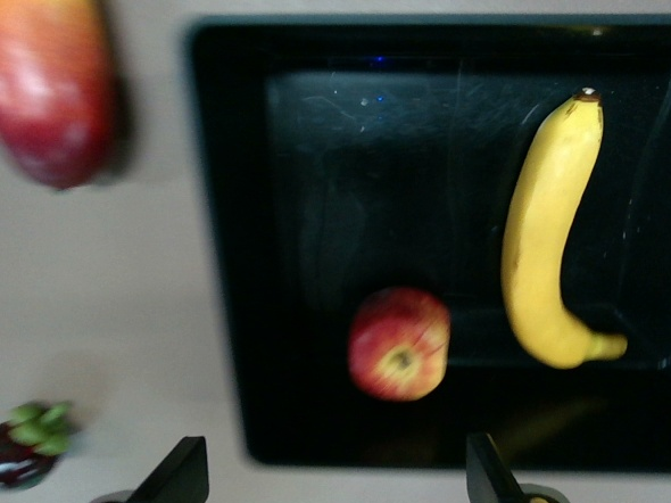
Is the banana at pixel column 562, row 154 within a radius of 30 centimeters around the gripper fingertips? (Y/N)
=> Y.
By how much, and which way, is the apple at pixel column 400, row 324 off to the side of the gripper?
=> Right 3.1 centimeters.
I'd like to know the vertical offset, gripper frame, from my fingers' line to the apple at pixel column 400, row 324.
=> Up 2.3 centimeters.
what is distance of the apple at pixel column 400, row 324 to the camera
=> 27.5 centimeters.
